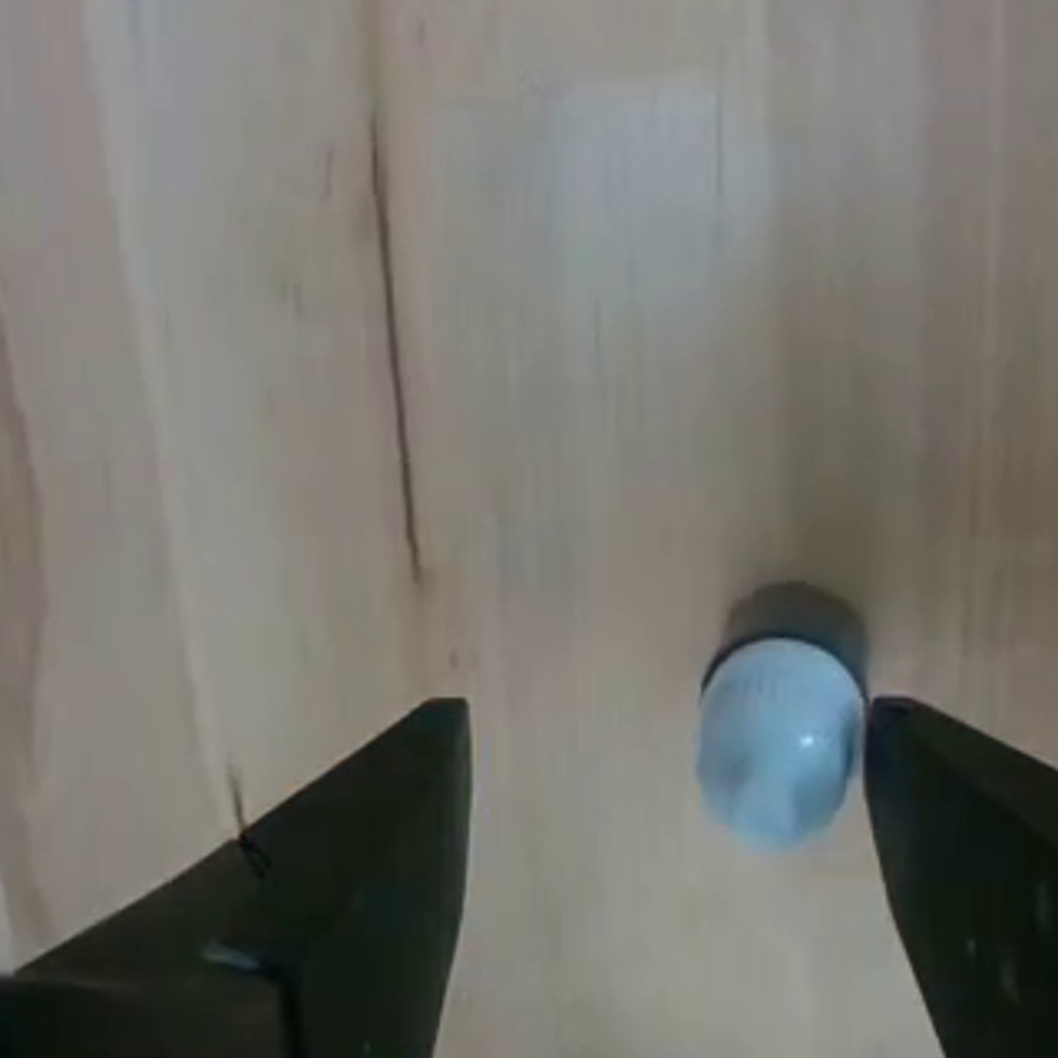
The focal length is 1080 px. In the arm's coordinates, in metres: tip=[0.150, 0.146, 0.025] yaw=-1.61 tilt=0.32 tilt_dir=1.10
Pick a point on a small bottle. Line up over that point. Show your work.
Small bottle: pixel (785, 742)
Where the gripper would land: (695, 762)
Offset right in the picture ≈ 0.009 m
Offset up in the picture ≈ 0.003 m
Picture right, in the arm's axes = (cos(yaw), sin(yaw)) = (cos(-1.61), sin(-1.61)) = (-0.039, -0.999)
Picture up, in the arm's axes = (-sin(yaw), cos(yaw)) = (0.999, -0.039)
Move = offset right * picture right + offset up * picture up = 0.009 * (-0.039, -0.999) + 0.003 * (0.999, -0.039) = (0.003, -0.009) m
New position = tip + move = (0.150, 0.146) + (0.003, -0.009) = (0.153, 0.137) m
Length of the move = sqrt(0.003^2 + (-0.009)^2) = 0.009 m
Lined up to begin with (within 0.02 m)? 0.009 < 0.02, so yes
